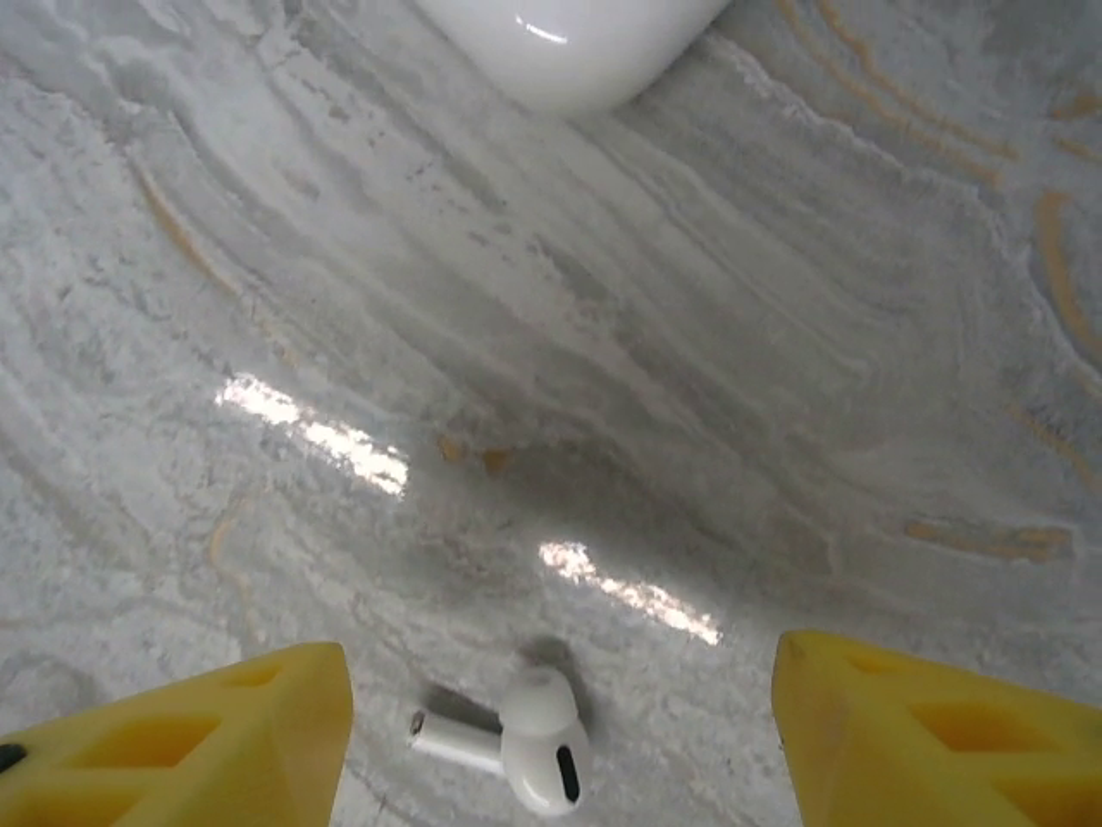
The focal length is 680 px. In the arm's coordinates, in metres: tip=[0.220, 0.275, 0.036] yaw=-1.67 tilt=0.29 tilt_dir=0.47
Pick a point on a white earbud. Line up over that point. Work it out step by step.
White earbud: at (548, 758)
Going straight down, the gripper lands at: (581, 596)
Offset right in the image ~ -0.004 m
Offset up in the image ~ -0.023 m
Image right, in the arm's axes = (cos(yaw), sin(yaw)) = (cos(-1.67), sin(-1.67)) = (-0.099, -0.995)
Image up, in the arm's axes = (-sin(yaw), cos(yaw)) = (0.995, -0.099)
Move = offset right * image right + offset up * image up = -0.004 * (-0.099, -0.995) + (-0.023) * (0.995, -0.099) = (-0.022, 0.006) m
Goal = tip + move = (0.220, 0.275) + (-0.022, 0.006) = (0.198, 0.281) m
Length of the move = sqrt((-0.022)**2 + 0.006**2) = 0.023 m
Lined up before the move (within 0.02 m)? 0.023 >= 0.02, so no
